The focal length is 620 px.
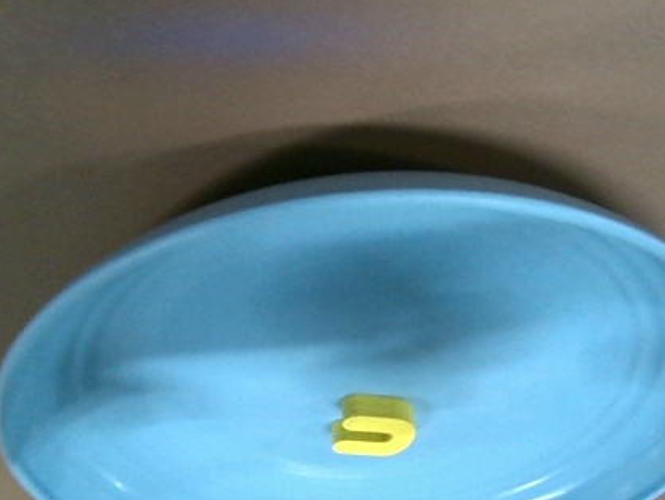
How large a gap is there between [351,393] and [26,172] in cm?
10.3

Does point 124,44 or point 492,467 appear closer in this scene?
point 124,44

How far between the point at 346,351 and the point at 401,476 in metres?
0.077

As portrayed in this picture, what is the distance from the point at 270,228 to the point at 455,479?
0.135 metres

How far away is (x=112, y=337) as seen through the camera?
15.9 centimetres

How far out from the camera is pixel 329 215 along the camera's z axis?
5.17 inches

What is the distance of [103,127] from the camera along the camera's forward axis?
0.125m

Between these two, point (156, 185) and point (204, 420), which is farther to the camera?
point (204, 420)

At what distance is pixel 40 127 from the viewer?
0.126 metres

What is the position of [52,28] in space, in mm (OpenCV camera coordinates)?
(-47, -37, 112)

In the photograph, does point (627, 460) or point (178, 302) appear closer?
point (178, 302)

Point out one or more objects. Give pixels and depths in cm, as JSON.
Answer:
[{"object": "plate", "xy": [511, 318], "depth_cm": 16.0}, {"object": "letter", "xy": [375, 427], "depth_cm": 18.2}]

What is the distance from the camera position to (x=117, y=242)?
0.146m

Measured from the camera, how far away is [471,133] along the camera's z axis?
126 mm

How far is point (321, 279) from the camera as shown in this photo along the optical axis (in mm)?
149

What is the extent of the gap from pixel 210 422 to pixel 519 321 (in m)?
0.100

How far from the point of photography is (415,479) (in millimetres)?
220

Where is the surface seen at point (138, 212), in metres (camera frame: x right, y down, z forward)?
(-0.042, -0.008, 0.140)
